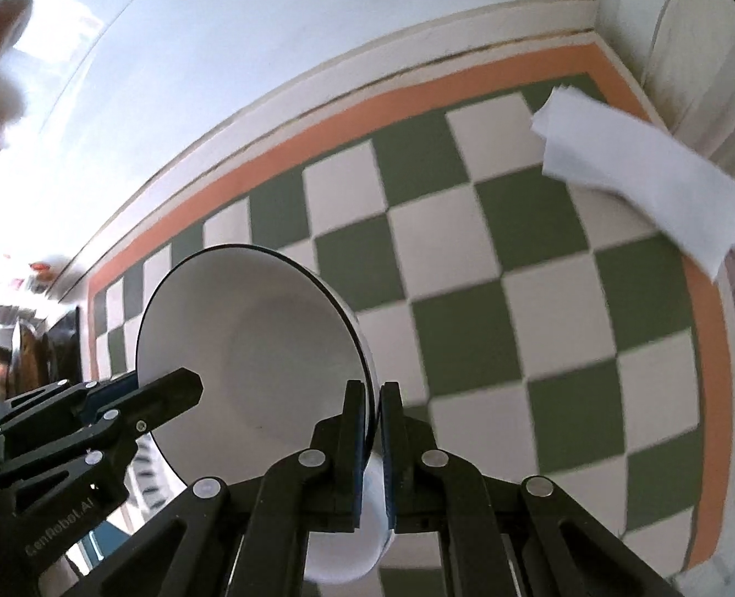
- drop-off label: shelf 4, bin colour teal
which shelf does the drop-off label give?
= the label says shelf 4.
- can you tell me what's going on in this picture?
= a black robot gripper is at the edge of a round white dish above a green and white checkered surface, with a folded white piece of cloth or paper off to the side.
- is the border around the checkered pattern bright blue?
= no, the border is orange, not blue.
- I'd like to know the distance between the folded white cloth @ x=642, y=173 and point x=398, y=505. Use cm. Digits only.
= 29.7
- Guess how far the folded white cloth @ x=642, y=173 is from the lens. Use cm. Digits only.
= 19.7
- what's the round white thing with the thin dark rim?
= it looks like a white bowl or similar round dish.
